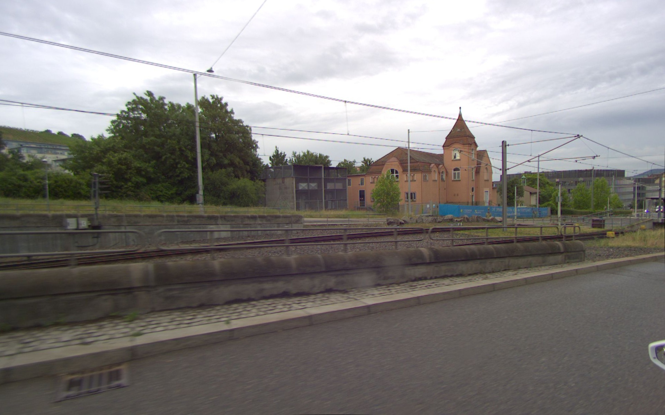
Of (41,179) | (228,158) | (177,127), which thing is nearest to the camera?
(41,179)

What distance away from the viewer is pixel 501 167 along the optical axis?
25.3 m

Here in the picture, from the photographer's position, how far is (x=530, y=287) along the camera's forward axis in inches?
261

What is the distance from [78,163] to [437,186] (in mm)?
54365

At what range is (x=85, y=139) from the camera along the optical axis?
38217 millimetres

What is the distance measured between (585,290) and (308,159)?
2318 inches

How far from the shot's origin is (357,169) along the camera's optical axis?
262 ft

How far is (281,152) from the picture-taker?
6069cm

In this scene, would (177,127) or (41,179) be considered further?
(177,127)

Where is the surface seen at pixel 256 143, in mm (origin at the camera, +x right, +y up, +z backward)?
(-11489, 9444, -49835)

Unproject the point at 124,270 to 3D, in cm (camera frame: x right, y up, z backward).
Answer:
(-699, -193, -1135)

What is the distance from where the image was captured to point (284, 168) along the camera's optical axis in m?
49.7

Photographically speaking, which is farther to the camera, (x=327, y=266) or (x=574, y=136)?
(x=574, y=136)

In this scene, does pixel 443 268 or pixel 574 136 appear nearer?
pixel 443 268

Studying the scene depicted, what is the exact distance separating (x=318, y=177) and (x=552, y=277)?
156 ft

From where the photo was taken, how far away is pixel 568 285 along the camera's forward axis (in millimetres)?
6962

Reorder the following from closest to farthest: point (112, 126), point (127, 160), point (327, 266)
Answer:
point (327, 266), point (127, 160), point (112, 126)

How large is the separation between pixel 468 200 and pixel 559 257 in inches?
2327

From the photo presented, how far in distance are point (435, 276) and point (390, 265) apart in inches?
42.7

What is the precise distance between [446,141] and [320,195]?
2899cm

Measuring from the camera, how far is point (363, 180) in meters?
64.9

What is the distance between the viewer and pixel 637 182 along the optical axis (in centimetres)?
4797

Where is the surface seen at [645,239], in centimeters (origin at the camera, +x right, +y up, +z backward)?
(1516, -137, -1663)
